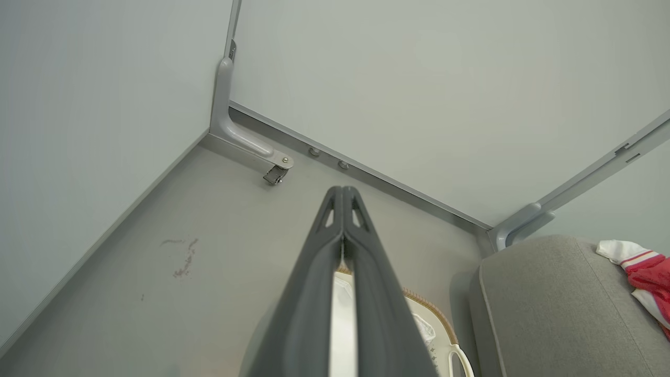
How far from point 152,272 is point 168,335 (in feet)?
0.37

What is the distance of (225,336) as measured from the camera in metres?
0.42

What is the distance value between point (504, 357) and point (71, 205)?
2.416ft

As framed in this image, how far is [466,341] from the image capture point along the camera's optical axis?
0.61 m

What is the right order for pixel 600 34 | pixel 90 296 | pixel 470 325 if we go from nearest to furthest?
pixel 90 296, pixel 600 34, pixel 470 325

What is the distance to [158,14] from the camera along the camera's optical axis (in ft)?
0.91

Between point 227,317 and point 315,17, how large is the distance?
23.94 inches

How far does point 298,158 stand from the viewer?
78.1 cm

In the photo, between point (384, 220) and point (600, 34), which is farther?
point (384, 220)

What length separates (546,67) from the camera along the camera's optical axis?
52.9cm

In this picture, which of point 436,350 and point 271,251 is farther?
point 271,251

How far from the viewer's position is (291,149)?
0.79m

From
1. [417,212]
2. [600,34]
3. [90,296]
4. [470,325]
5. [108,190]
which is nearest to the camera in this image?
[108,190]

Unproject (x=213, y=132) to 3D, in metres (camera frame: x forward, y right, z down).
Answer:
(0.584, -0.284, -0.109)

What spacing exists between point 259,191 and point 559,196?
0.87 metres

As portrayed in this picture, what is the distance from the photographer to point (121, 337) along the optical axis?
0.36 metres

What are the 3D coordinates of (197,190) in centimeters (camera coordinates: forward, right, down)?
(56.3, -31.2, 2.6)

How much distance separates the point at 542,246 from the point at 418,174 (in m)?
0.34

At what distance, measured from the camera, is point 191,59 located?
0.38m

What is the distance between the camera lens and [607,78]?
0.52 meters

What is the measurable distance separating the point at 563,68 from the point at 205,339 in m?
0.87

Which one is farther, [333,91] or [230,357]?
[333,91]

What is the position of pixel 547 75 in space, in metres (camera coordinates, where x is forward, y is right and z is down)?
(0.538, 0.461, -0.227)
